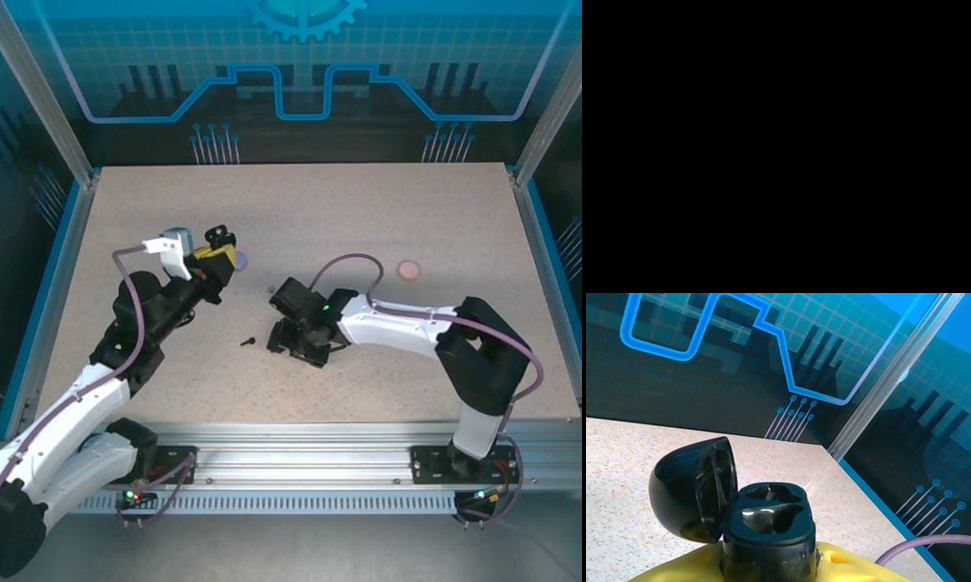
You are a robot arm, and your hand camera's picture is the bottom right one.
Q: Between the spot at x=901, y=332 and the spot at x=864, y=482, what's the distance?
a: 415mm b: 785mm
A: a
Q: Would you say the spot at x=945, y=470 is behind the spot at x=740, y=366, depth-wise, from the camera's view?
a: Yes b: No
A: a
Q: If I'm looking through this camera, how far away is the spot at x=692, y=322?
a: 2011mm b: 537mm c: 1039mm
A: b
Q: Quick one: the spot at x=938, y=496 or the spot at x=623, y=412, which is farther out from the camera?
a: the spot at x=623, y=412 b: the spot at x=938, y=496
A: b
Q: How far does the camera sit from the spot at x=901, y=332?
a: 1163mm b: 817mm
A: b
Q: So how far away from us is the spot at x=864, y=482 in this picture?
a: 1348mm b: 916mm c: 1985mm
A: b
Q: Find the real distance, not the image one, between the spot at x=740, y=366 and the spot at x=623, y=412.
a: 488mm b: 993mm c: 240mm
A: c
